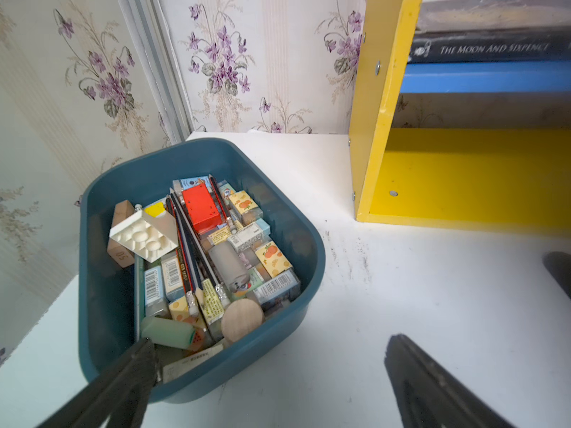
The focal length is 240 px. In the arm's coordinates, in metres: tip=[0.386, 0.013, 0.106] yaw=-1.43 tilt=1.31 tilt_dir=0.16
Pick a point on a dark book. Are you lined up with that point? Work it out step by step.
Dark book: at (552, 43)
Where the gripper would land if lowered straight down: (281, 408)
Error right in the image ≈ 0.194 m
Error up in the image ≈ 0.156 m
Image right, in the arm's axes = (cos(yaw), sin(yaw)) = (cos(-1.43), sin(-1.43)) = (0.140, -0.990)
Image up, in the arm's axes = (-sin(yaw), cos(yaw)) = (0.990, 0.140)
Move = error right · image right + error up · image up = 0.194 · (0.140, -0.990) + 0.156 · (0.990, 0.140) = (0.182, -0.170) m
New position = tip + move = (0.386, 0.013) + (0.182, -0.170) = (0.568, -0.157) m
Length of the move = √(0.182² + (-0.170)²) = 0.249 m
Lined up (within 0.02 m)? 0.249 ≥ 0.02, so no
